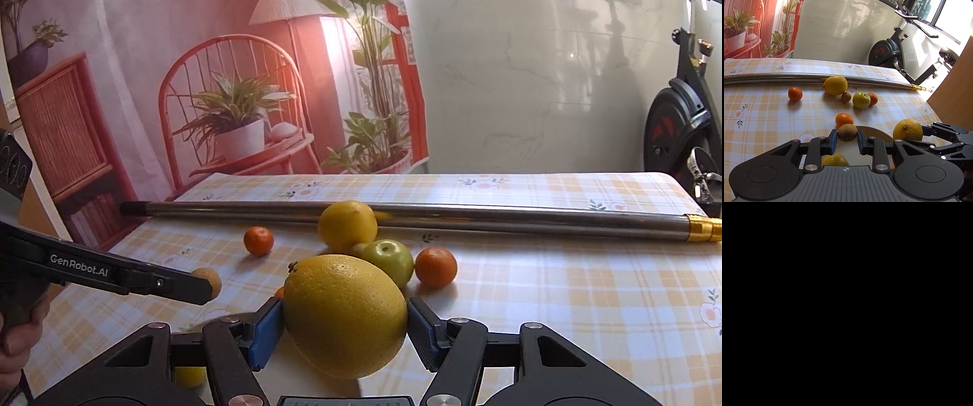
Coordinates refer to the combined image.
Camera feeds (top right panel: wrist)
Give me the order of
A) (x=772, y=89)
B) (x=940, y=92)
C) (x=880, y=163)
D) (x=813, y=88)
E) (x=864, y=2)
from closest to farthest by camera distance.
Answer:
(x=880, y=163) → (x=772, y=89) → (x=813, y=88) → (x=940, y=92) → (x=864, y=2)

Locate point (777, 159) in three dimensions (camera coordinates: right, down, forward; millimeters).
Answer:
(-45, 37, 59)

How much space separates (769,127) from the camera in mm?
201

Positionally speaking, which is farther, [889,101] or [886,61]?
[886,61]

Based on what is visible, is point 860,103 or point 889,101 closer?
point 860,103

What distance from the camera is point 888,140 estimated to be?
25.0cm

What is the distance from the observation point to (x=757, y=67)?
308 millimetres

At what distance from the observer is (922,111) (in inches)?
17.11

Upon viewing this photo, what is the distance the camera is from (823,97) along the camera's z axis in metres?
0.31

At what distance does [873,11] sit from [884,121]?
1.46m

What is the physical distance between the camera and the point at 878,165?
6.2cm

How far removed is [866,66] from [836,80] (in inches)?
11.84

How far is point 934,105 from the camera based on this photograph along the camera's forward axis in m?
0.51

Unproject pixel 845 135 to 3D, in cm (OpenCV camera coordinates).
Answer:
(-0.3, 3.9, 13.4)

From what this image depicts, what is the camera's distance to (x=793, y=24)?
32.67 inches

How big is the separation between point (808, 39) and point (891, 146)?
139.0 centimetres

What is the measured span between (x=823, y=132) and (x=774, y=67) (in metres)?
0.28

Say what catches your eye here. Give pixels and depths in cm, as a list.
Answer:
- yellow fruit (835, 160): 16.1 cm
- big lemon (835, 85): 30.1 cm
- small brown fruit (847, 134): 13.4 cm
- green apple (861, 99): 30.2 cm
- pale bowl (873, 132): 25.2 cm
- checked tablecloth (760, 116): 20.8 cm
